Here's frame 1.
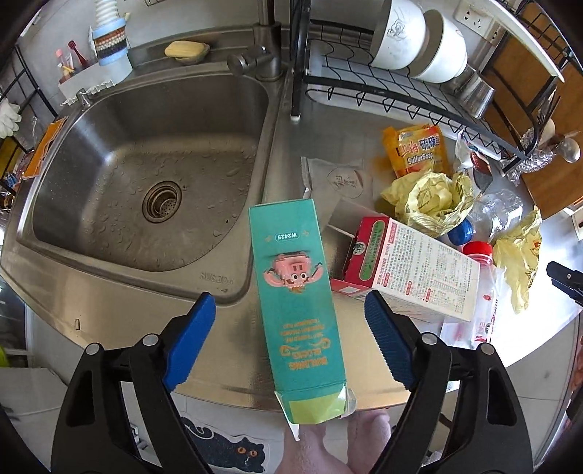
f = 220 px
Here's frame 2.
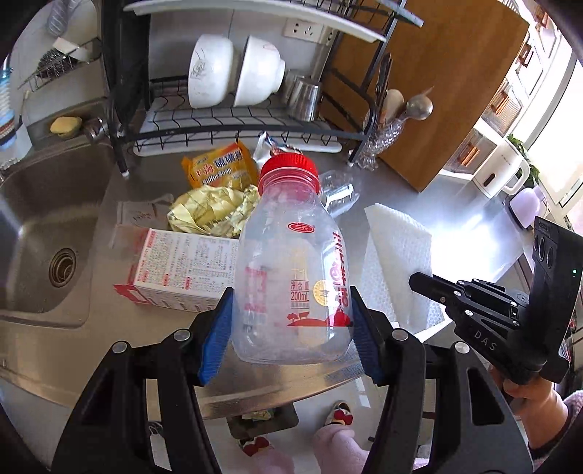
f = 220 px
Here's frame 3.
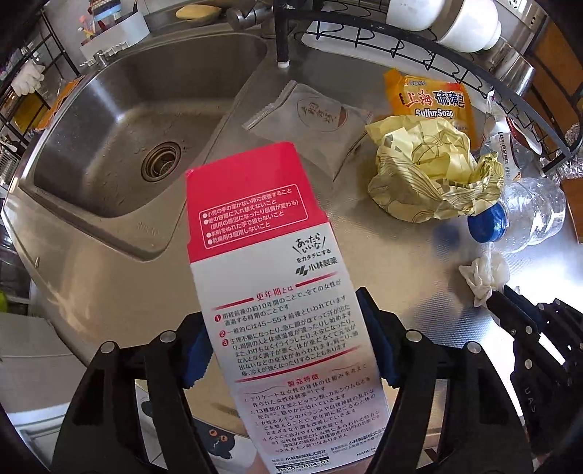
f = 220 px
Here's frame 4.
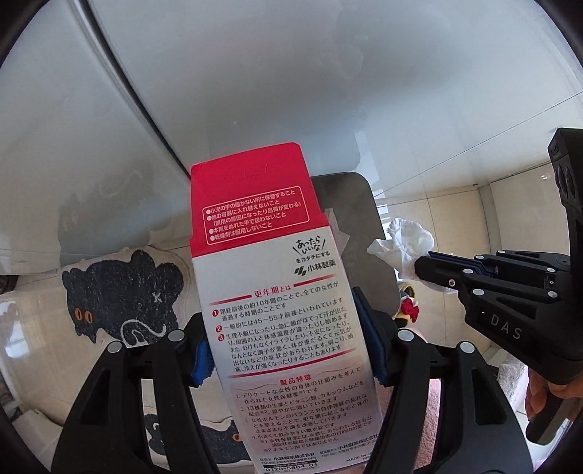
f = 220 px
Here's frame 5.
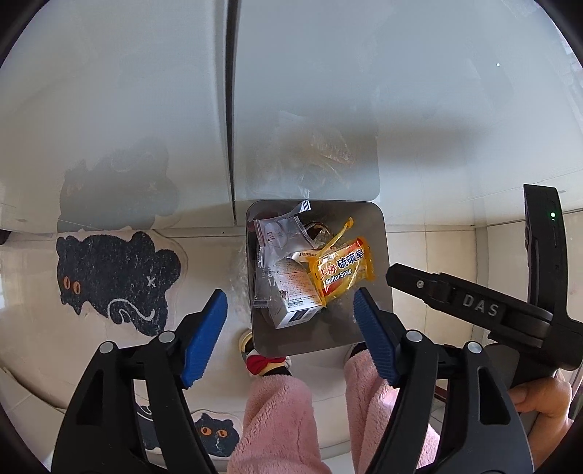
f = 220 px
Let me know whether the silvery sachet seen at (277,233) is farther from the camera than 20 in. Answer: No
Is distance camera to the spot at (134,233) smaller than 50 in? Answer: Yes
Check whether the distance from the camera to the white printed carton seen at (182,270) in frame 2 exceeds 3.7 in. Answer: Yes
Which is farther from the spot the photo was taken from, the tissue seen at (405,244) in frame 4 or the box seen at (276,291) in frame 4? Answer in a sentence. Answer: Of the pair the tissue seen at (405,244) in frame 4 and the box seen at (276,291) in frame 4, the one farther out is the tissue.
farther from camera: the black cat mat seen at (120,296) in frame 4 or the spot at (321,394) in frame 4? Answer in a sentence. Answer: Ranking the black cat mat seen at (120,296) in frame 4 and the spot at (321,394) in frame 4 by depth, the farther comes out as the black cat mat seen at (120,296) in frame 4.
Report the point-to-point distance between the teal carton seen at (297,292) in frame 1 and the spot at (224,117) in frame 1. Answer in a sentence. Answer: The actual distance between the teal carton seen at (297,292) in frame 1 and the spot at (224,117) in frame 1 is close to 17.8 in.
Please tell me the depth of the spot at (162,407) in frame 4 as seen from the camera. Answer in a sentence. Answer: Seen from the camera, the spot at (162,407) in frame 4 lies at a depth of 1.6 in.
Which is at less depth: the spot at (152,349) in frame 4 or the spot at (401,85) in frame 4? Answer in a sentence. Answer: Between the spot at (401,85) in frame 4 and the spot at (152,349) in frame 4, the nearer to the camera turns out to be the spot at (152,349) in frame 4.
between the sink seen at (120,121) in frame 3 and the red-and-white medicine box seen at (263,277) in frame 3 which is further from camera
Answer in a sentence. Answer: Comparing how far the sink seen at (120,121) in frame 3 and the red-and-white medicine box seen at (263,277) in frame 3 are from the camera, the farther is the sink.
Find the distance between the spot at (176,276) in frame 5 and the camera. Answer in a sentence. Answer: From the lens, the spot at (176,276) in frame 5 is about 22.3 in away.
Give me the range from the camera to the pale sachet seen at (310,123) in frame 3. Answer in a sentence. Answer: The distance from the camera to the pale sachet seen at (310,123) in frame 3 is 5.6 in.
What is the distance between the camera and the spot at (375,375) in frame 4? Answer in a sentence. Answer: From the lens, the spot at (375,375) in frame 4 is about 2.7 in away.
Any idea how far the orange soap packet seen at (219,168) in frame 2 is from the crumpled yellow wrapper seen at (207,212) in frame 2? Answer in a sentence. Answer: A straight line from the orange soap packet seen at (219,168) in frame 2 to the crumpled yellow wrapper seen at (207,212) in frame 2 would be 3.2 in long.
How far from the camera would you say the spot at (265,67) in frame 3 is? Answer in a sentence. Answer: From where the picture was taken, the spot at (265,67) in frame 3 is about 7.8 in away.
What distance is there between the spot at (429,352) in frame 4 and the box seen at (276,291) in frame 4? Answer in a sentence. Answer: A straight line from the spot at (429,352) in frame 4 to the box seen at (276,291) in frame 4 would be 2.6 in long.
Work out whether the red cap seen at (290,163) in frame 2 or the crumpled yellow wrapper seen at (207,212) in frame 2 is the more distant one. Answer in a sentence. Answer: Of the pair the red cap seen at (290,163) in frame 2 and the crumpled yellow wrapper seen at (207,212) in frame 2, the one farther out is the crumpled yellow wrapper.
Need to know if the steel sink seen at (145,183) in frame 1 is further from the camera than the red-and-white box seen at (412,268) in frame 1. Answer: Yes
